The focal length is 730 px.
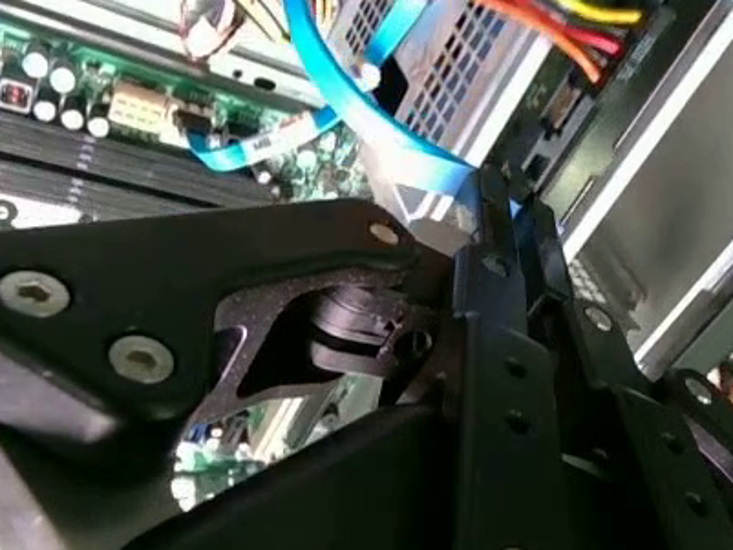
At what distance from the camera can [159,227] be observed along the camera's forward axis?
3.62 inches

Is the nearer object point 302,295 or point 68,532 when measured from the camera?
point 68,532

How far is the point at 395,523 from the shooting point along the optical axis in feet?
0.242

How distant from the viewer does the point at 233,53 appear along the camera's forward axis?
0.297 metres

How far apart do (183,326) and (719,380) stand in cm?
45.7

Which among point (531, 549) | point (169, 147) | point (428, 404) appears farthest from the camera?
point (169, 147)

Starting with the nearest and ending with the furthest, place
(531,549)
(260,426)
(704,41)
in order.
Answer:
(531,549) < (704,41) < (260,426)

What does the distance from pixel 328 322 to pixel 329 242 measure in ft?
0.044

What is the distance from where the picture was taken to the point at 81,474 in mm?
72

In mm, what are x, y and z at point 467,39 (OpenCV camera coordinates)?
(28, -65, 197)

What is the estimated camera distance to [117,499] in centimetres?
7.2

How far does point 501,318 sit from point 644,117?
0.328ft

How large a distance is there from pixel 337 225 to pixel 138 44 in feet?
0.685

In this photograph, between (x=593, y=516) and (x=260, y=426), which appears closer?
(x=593, y=516)

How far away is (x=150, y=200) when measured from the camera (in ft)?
1.033

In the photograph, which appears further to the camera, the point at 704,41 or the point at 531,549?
the point at 704,41

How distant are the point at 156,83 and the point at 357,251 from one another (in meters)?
0.211

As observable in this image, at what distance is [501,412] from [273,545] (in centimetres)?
3.0

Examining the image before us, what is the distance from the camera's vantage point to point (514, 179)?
0.159m

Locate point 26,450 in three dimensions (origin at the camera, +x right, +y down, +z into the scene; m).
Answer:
(-0.032, 0.017, 0.072)

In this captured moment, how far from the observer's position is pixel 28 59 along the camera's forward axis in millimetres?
267

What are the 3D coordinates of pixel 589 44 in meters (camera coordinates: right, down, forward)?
(0.049, -0.051, 0.155)

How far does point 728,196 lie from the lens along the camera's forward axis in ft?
0.727
